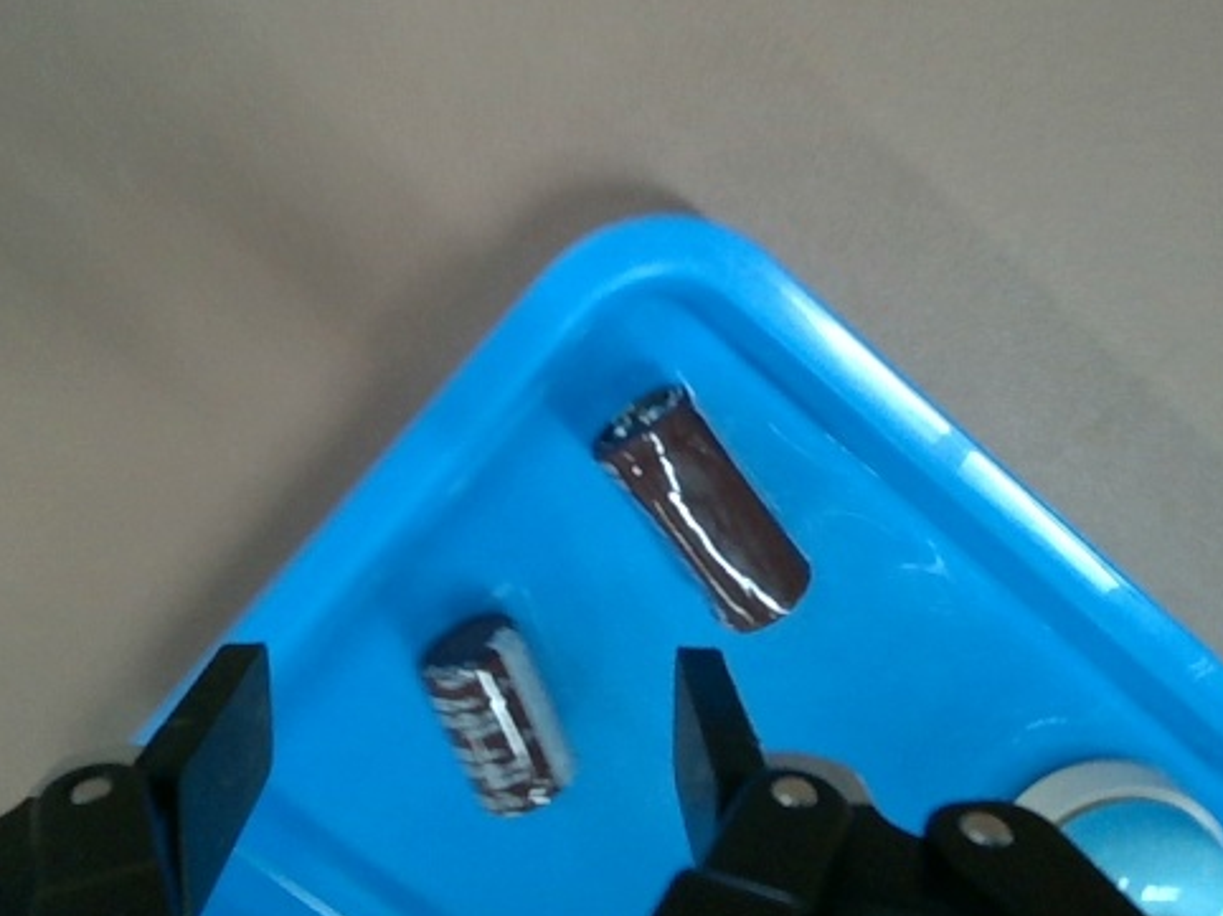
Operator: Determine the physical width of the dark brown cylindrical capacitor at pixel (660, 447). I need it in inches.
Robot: I'd put it at 0.9 inches.
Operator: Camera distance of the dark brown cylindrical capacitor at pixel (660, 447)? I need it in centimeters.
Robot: It's about 24.5 centimeters away.
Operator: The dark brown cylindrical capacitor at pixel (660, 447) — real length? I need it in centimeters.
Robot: It's about 6.5 centimeters long.
